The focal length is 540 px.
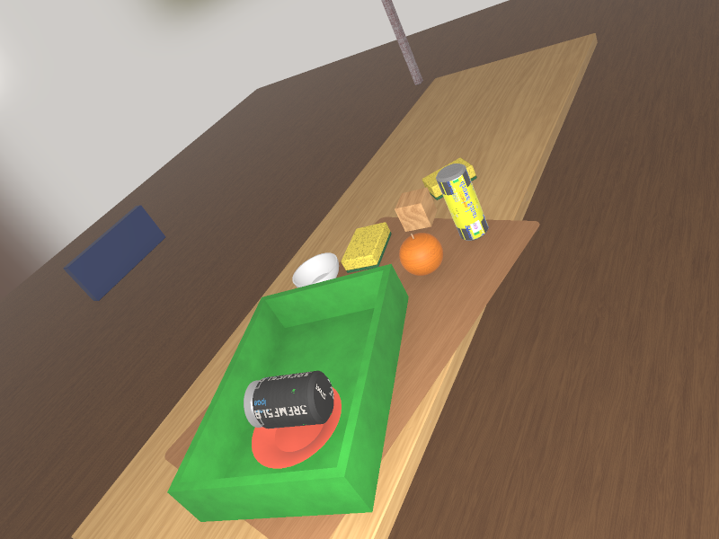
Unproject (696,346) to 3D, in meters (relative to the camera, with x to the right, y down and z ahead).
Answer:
(0.846, 0.193, 1.352)

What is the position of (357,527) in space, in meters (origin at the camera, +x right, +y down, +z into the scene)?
(-0.003, 0.298, 0.620)

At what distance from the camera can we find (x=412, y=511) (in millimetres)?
1342

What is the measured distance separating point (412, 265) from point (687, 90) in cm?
205.7

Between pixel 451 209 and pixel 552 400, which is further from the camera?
pixel 552 400

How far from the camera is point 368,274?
2.903 feet

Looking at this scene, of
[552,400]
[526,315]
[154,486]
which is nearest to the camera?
[154,486]

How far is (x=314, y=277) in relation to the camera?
109.5cm

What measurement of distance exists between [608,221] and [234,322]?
1.605 metres

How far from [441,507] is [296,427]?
706 mm

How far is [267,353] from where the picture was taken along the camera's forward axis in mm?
936

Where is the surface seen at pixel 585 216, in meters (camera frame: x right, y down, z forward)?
(0.815, -0.190, 1.940)

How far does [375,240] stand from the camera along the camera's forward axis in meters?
1.052

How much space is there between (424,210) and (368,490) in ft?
1.860

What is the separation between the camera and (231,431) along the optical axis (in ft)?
2.651

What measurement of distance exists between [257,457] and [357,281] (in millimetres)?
316

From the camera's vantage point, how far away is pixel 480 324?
174.9 cm

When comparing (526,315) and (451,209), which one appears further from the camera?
(526,315)

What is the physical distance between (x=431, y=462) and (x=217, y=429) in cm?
80.9

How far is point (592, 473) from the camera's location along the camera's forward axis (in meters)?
1.220

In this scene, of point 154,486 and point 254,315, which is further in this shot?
point 254,315

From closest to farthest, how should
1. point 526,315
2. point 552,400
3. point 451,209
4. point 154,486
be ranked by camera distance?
point 154,486, point 451,209, point 552,400, point 526,315

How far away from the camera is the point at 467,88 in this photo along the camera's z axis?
61.70 inches
